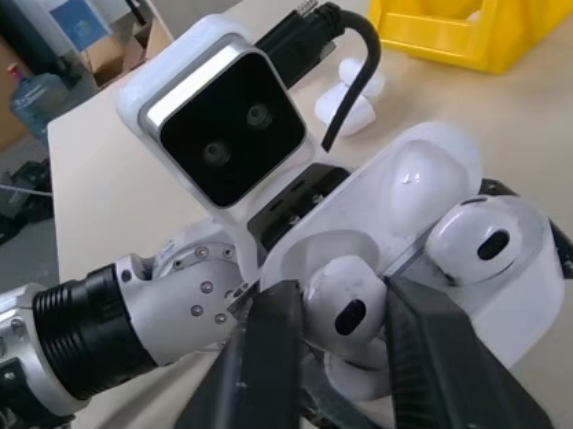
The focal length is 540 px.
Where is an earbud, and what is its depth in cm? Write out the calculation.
Location: (474, 244)
Edge pixels: (444, 273), (508, 209)
Size in the image = √((508 - 444)² + (273 - 209)²) = 91 px
Actual size ≈ 1.8 cm
Depth = focal length × actual size / size in the image = 540 × 1.8 / 91 = 10.7 cm
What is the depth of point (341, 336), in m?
0.106
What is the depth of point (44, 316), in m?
0.227
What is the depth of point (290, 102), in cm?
17.2
